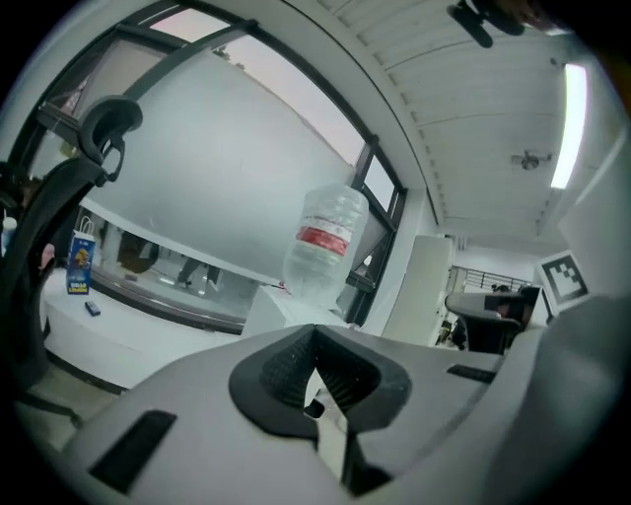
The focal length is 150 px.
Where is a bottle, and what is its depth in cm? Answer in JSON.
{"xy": [320, 252], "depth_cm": 48.1}
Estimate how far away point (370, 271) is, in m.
1.76
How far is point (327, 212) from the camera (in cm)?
48.8
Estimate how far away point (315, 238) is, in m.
0.48
